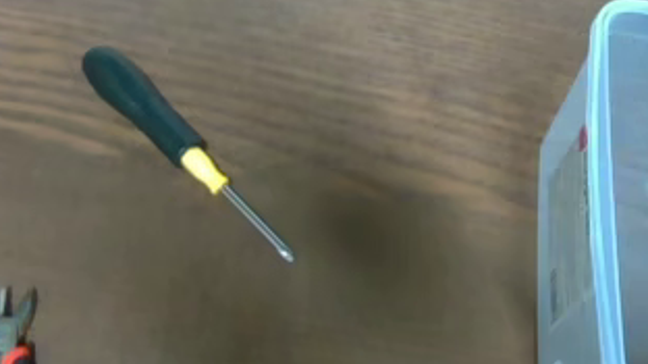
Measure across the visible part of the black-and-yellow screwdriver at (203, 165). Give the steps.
True size: about 15.4 cm
Endpoints: (88, 50), (293, 256)
Size in the image = sqrt((293 - 88)^2 + (256 - 50)^2) = 291 px
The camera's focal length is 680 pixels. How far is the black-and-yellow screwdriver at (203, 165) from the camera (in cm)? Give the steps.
Distance from the camera = focal length * true size / size in the image = 680 * 15.4 / 291 = 36.0 cm
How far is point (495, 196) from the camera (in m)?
0.361
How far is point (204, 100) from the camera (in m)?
0.357
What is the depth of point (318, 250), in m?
0.335
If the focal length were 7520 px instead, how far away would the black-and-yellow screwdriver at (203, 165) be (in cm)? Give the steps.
Distance from the camera = focal length * true size / size in the image = 7520 * 15.4 / 291 = 398.0 cm
